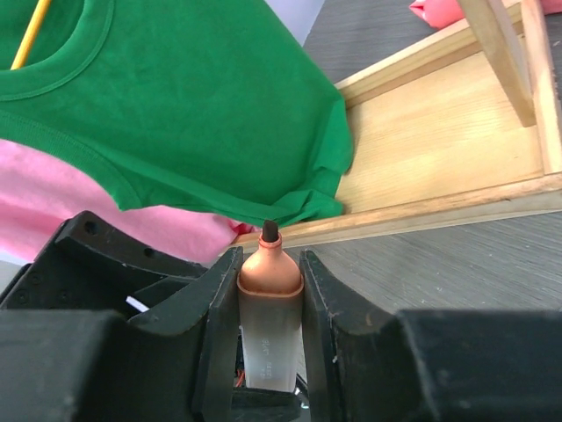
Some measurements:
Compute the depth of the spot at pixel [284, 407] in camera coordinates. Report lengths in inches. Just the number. 5.7
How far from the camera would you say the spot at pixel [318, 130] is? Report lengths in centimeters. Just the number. 51.5
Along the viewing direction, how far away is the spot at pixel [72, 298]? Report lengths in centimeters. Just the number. 16.8
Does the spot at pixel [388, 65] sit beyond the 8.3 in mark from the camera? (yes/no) Yes
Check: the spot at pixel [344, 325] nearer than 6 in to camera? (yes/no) Yes
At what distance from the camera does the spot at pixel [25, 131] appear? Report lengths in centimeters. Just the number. 29.1
